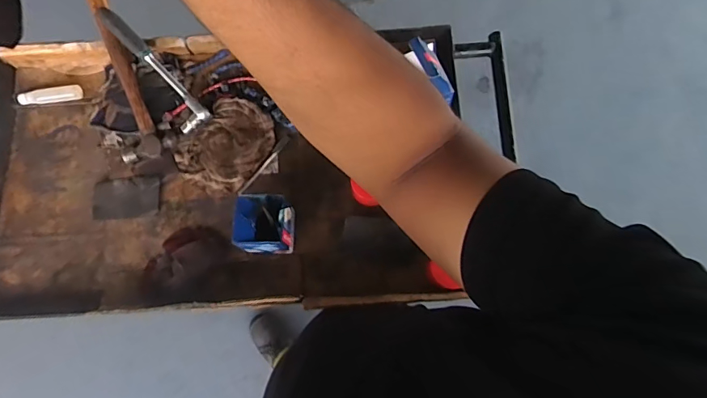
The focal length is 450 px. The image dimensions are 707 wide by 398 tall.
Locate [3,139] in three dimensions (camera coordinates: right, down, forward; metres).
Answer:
(-0.615, -0.105, 0.798)

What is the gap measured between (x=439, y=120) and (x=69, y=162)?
73.0 centimetres

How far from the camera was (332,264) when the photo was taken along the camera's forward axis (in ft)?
2.48

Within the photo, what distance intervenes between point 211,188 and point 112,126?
0.21m

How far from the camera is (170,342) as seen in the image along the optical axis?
1.61m

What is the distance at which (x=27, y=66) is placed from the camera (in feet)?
2.66

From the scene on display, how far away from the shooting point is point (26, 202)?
77.4cm

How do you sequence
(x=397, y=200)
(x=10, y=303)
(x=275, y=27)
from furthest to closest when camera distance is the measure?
(x=10, y=303)
(x=397, y=200)
(x=275, y=27)

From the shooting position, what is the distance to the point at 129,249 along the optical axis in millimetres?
753

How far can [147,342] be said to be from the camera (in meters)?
1.61

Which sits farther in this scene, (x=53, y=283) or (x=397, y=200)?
(x=53, y=283)

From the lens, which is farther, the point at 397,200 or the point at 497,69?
the point at 497,69

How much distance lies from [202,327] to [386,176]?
1419mm

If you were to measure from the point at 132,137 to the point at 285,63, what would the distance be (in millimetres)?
608

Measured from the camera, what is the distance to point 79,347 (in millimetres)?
1592

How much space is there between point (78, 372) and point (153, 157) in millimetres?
1231

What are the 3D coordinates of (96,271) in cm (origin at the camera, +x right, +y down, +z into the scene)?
(-42.6, 12.0, 75.3)

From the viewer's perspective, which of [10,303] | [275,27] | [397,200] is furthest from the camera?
[10,303]

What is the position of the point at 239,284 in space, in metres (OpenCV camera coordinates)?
(-0.185, 0.139, 0.739)

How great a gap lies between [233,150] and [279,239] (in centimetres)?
20.8

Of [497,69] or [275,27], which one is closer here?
[275,27]

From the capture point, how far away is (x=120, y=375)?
1608 mm

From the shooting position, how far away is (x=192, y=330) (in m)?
1.58
